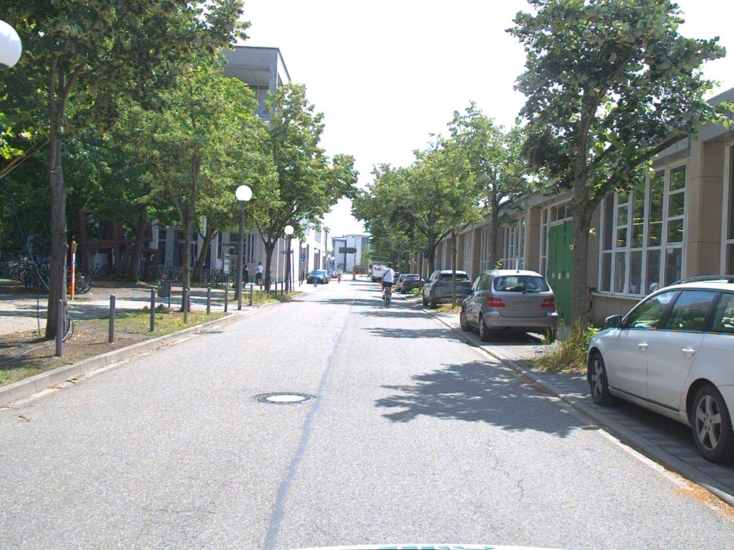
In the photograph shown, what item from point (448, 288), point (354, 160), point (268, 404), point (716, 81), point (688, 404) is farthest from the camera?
point (354, 160)

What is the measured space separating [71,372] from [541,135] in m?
9.44

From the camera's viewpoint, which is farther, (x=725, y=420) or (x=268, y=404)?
(x=268, y=404)

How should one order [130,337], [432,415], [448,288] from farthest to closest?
[448,288] → [130,337] → [432,415]

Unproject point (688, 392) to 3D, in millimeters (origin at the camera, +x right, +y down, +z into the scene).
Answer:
(2873, 1001, 6508)

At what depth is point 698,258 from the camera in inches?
571

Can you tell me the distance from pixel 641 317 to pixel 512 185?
13249mm

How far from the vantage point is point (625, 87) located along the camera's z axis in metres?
12.6

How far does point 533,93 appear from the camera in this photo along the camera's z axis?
1388 cm

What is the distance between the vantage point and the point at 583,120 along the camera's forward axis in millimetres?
12601

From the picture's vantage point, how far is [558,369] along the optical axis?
11.6 meters

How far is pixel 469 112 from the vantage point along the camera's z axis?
835 inches

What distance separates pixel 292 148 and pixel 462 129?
15.8 meters

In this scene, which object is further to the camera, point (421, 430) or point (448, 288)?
point (448, 288)

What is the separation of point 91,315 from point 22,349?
24.6 feet

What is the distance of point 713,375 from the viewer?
19.7ft

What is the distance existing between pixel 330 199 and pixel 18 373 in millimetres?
33715

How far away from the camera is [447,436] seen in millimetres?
6817

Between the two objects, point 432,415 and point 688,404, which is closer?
point 688,404

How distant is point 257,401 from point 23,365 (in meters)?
3.39

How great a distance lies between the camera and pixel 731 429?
5.81m

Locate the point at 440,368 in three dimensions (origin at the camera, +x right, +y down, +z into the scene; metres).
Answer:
(1.17, 1.42, 11.77)

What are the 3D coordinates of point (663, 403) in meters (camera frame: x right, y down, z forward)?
(2.86, 1.19, 7.04)
